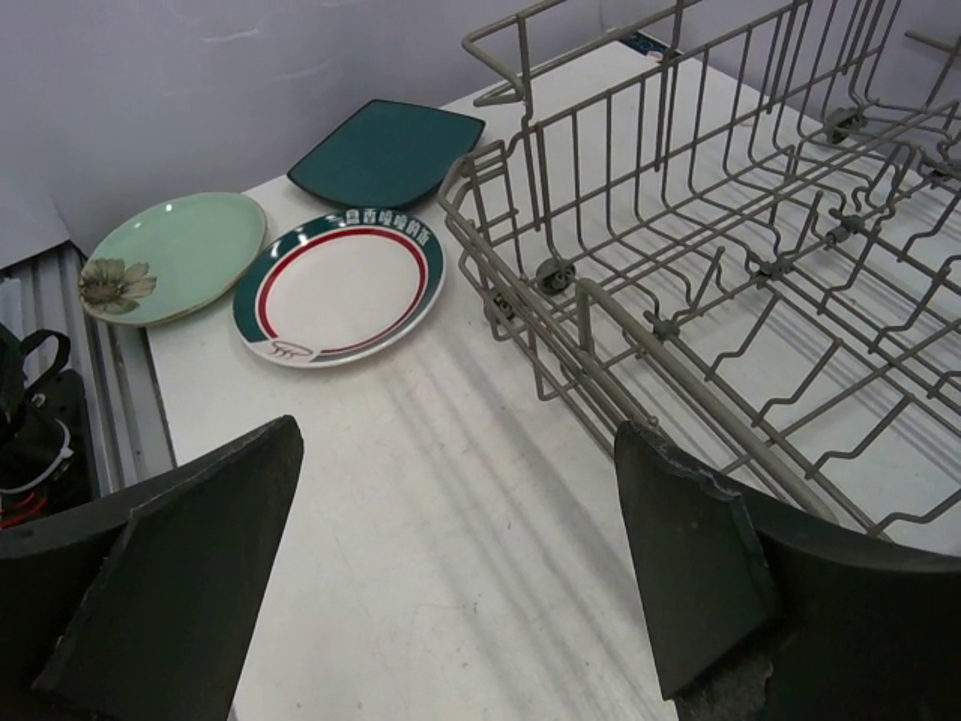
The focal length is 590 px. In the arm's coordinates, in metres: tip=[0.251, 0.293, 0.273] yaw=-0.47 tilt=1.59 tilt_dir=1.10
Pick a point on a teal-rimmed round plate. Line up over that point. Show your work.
Teal-rimmed round plate: at (341, 286)
Spot straight below the gripper: (529, 675)
Gap right in the image ~ -0.162 m
Gap up in the image ~ 0.334 m
Image right, in the arm's axes = (cos(yaw), sin(yaw)) = (cos(-0.47), sin(-0.47)) = (0.892, -0.453)
Image up, in the arm's axes = (-sin(yaw), cos(yaw)) = (0.453, 0.892)
Move = gap right * image right + gap up * image up = -0.162 * (0.892, -0.453) + 0.334 * (0.453, 0.892) = (0.007, 0.371) m
Goal = tip + move = (0.251, 0.293) + (0.007, 0.371) = (0.258, 0.664) m
Length of the move = sqrt(0.007**2 + 0.371**2) = 0.371 m
Lined up before the move (within 0.02 m)? 0.371 >= 0.02, so no
